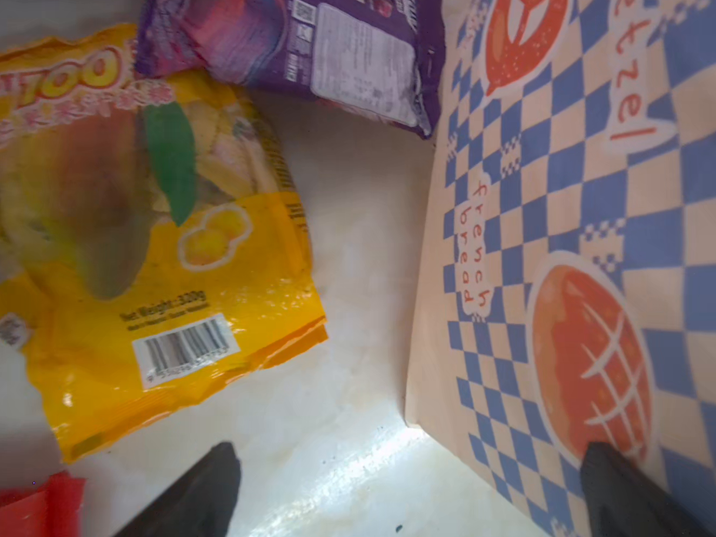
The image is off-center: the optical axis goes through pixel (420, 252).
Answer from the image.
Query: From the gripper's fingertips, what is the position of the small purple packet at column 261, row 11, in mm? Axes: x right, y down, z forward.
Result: -74, -168, 91
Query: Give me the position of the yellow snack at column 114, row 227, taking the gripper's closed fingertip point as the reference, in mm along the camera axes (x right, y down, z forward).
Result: -131, -63, 68
